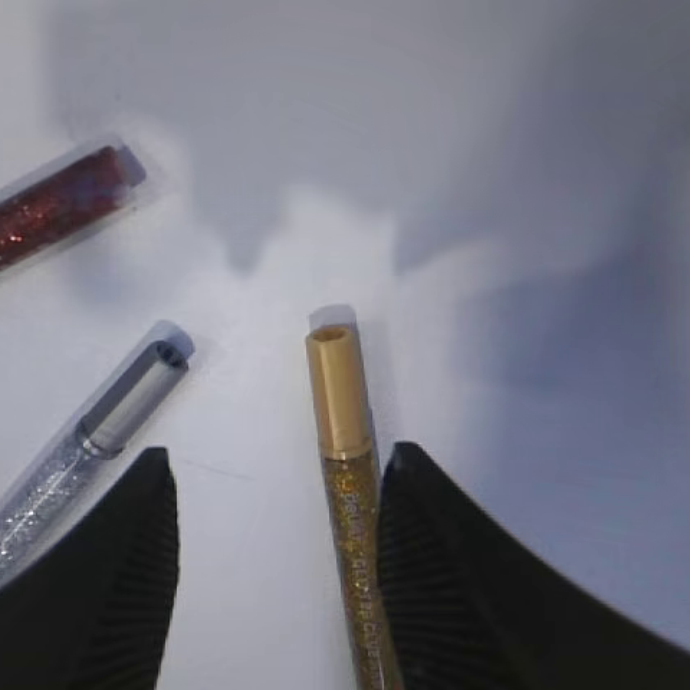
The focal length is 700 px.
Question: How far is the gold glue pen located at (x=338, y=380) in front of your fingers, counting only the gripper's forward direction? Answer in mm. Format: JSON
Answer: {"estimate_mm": 53}

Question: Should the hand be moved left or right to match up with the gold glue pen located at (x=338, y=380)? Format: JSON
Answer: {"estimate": "right"}

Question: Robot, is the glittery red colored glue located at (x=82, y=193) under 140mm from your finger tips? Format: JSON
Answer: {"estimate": true}

